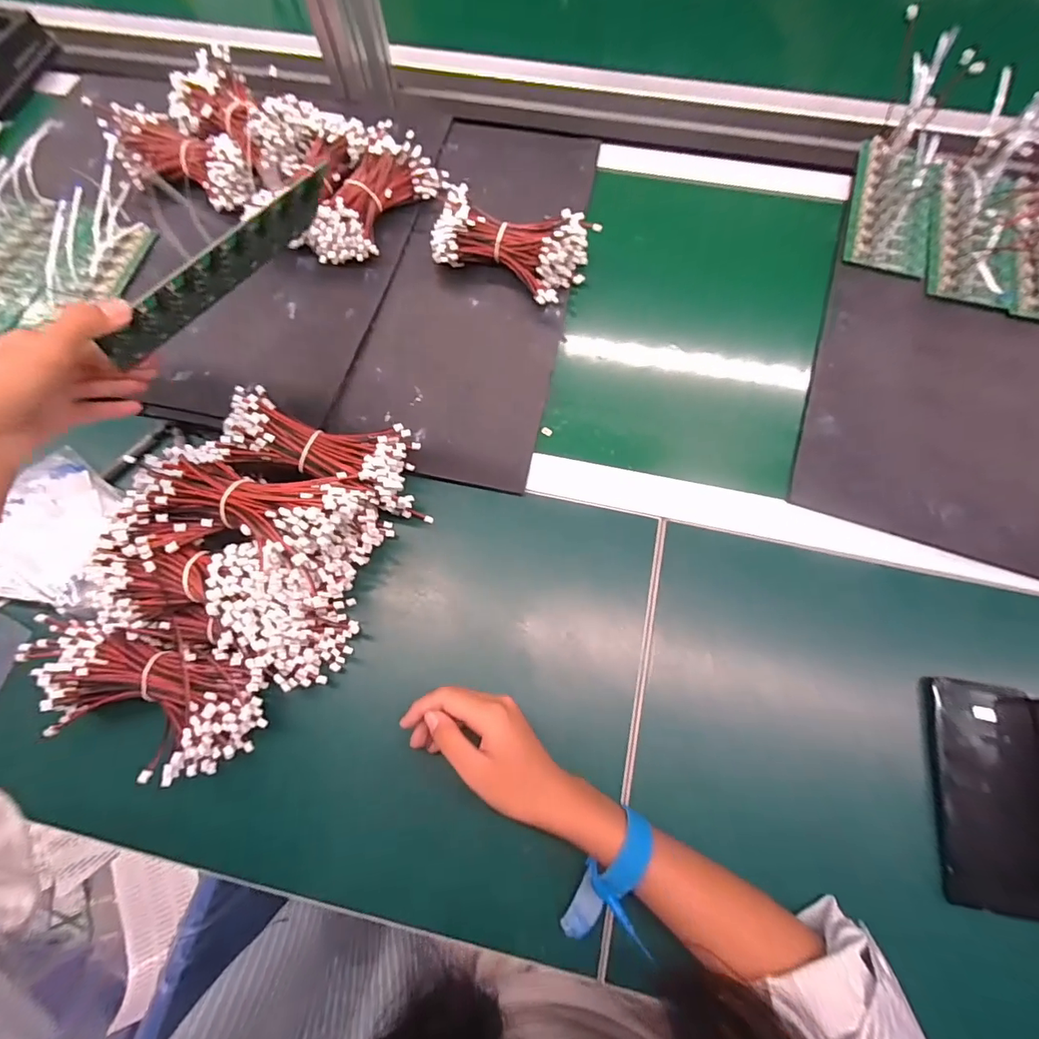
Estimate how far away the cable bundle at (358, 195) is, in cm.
54.9
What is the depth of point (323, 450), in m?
0.41
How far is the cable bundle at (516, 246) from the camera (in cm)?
52.6
